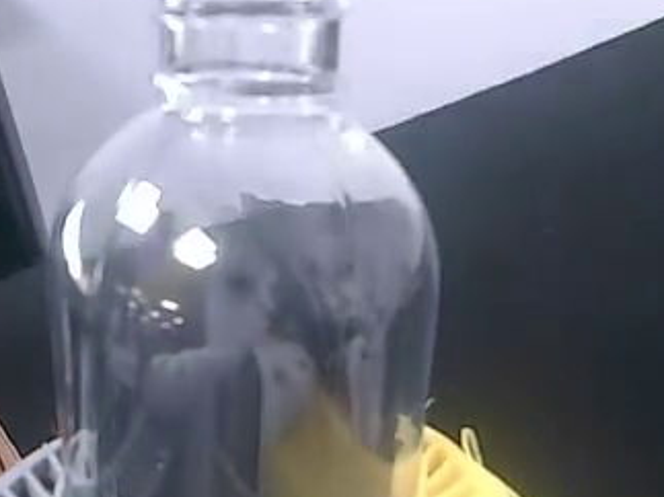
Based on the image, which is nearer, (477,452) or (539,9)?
(477,452)

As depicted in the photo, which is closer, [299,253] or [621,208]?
[299,253]

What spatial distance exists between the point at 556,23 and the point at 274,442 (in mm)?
832

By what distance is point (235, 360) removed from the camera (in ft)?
0.291

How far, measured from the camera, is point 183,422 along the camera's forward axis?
90mm

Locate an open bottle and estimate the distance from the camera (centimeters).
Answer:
(245, 294), 8.8 centimeters

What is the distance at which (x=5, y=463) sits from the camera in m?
0.288

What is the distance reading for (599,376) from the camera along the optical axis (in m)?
0.379

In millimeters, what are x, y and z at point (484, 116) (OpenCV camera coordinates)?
(103, -90, 660)

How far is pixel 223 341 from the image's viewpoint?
88 millimetres

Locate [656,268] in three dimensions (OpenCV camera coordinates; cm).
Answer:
(14.9, 1.0, 45.1)

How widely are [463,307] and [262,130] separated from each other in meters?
0.353

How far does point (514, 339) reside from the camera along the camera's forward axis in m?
0.408

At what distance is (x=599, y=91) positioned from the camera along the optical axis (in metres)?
0.674

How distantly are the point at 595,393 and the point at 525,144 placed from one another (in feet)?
0.868

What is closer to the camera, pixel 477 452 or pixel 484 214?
pixel 477 452

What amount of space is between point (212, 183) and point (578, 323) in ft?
1.137

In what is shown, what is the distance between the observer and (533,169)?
0.567 m
